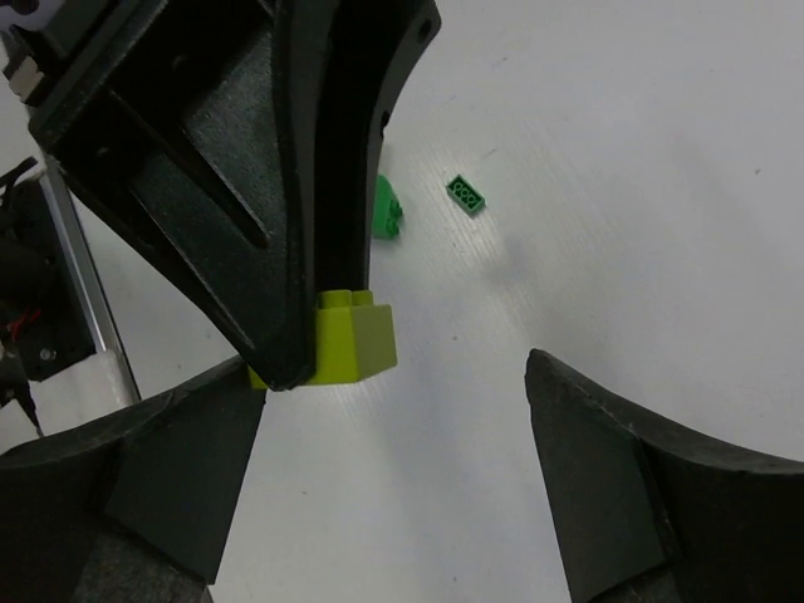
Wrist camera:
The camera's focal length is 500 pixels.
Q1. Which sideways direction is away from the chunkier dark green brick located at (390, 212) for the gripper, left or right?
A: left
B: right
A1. B

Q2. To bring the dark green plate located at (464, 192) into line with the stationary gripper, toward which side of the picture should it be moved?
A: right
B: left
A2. B

